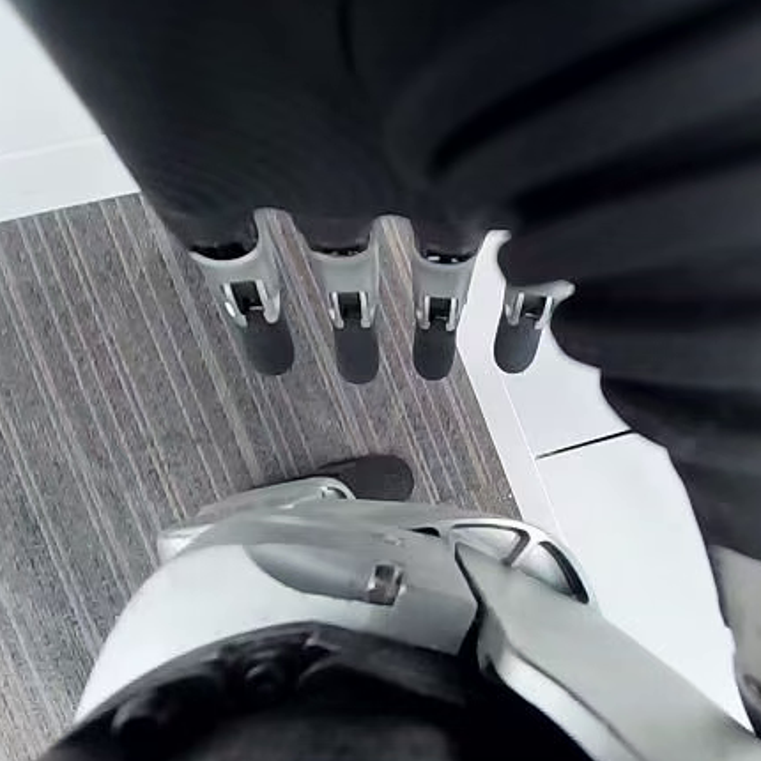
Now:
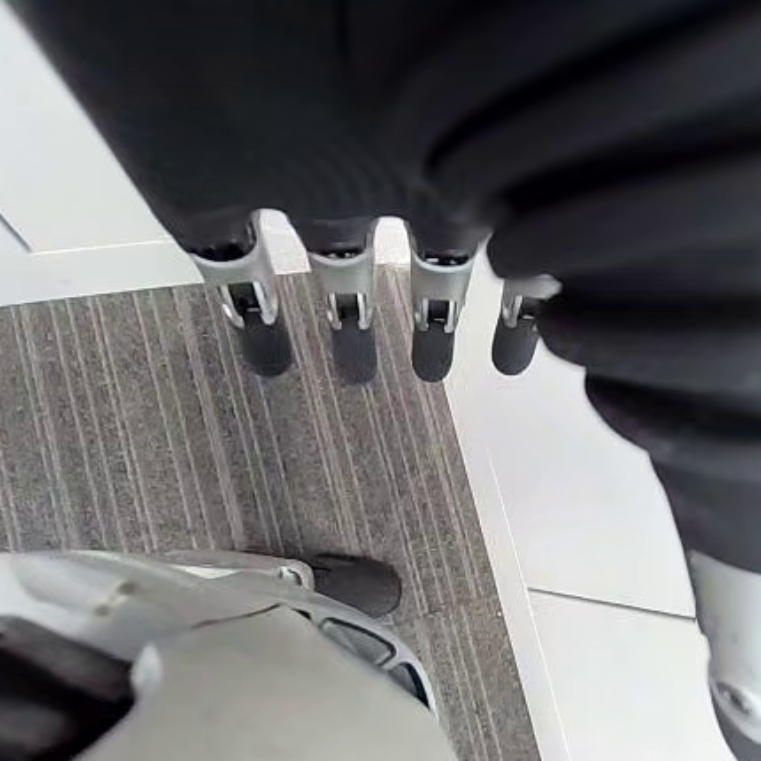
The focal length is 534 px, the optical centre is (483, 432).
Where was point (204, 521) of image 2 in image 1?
[206, 429]
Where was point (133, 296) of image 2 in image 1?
[100, 206]
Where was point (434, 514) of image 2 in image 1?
[434, 403]
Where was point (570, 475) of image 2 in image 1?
hidden
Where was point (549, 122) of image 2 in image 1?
on the gripper
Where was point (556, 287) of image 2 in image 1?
on the gripper
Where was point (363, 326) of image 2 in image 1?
on the gripper
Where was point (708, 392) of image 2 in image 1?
on the gripper
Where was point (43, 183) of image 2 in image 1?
out of view
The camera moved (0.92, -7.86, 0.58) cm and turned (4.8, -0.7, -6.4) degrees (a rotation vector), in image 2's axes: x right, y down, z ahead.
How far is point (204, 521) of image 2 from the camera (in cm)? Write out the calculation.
Match in image 1: (206, 429)
Lens distortion: small
Without the rotation = (206, 429) rotated by (-4.8, 0.7, 6.4) degrees = (214, 443)
Disparity in y = 443 - 521 = -78 px
Pixels from centre = 443 - 432 = 11 px
Depth = (focal length * move down - pixels from centre * move ahead) / disparity = (534 * (-7.86) - 11 * 0.58) / (-78) = (-4197.24 - 6.38) / (-78) = -4203.62 / (-78) = 53.9 cm
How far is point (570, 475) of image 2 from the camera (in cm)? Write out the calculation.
Match in image 1: hidden, so can't triangulate
Depth: about 41.9 cm
